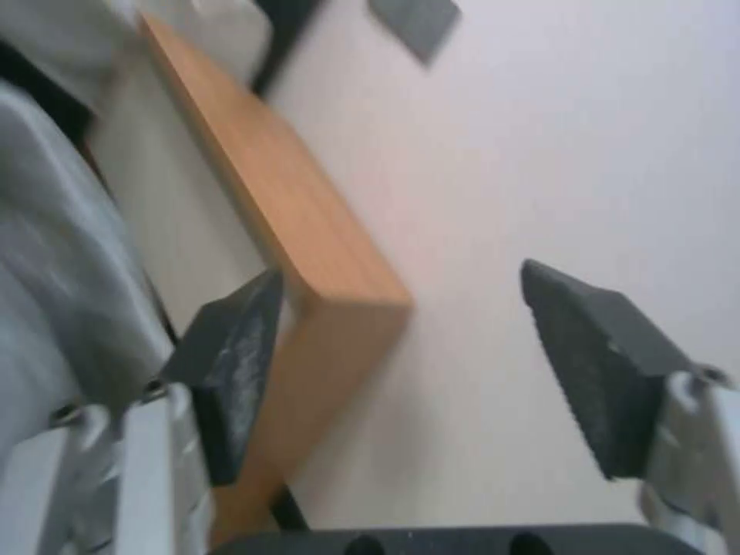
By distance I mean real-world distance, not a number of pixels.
The direct distance between the point at [354, 201] and the point at [413, 289] works out to 134 millimetres.
The camera sees the point at [413, 289] at a depth of 502 millimetres.
The distance from the camera to the point at [354, 201] comes out to 548 millimetres.
From the viewpoint of this photo, the point at [306, 64] is 593 millimetres away.
